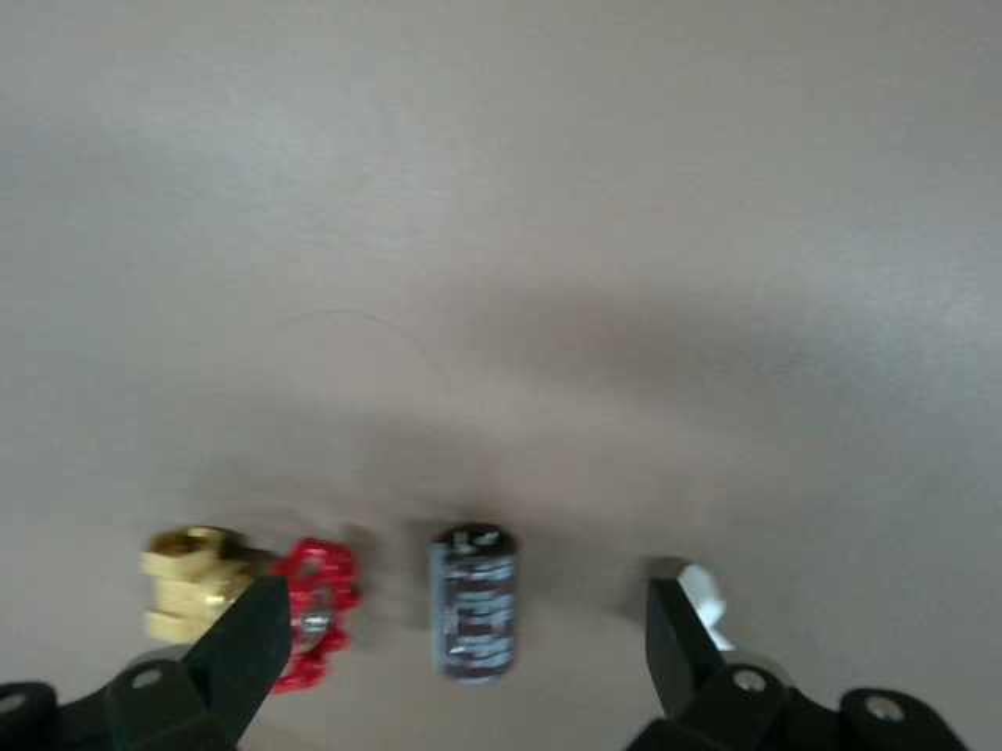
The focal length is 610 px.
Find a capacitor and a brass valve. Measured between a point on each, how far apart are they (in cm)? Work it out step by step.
Capacitor: at (472, 606), depth ≈ 20.0 cm
Brass valve: at (190, 590), depth ≈ 20.9 cm
Offset across the image ≈ 9.9 cm
Depth offset = 20.9 - 20.0 = 0.9 cm
Straight-line distance = sqrt(offset across the image^2 + depth offset^2) = sqrt(9.9^2 + 0.9^2) = 9.9 cm
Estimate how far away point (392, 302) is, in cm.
20.9
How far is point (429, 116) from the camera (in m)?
0.196
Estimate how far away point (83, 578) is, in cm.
23.7
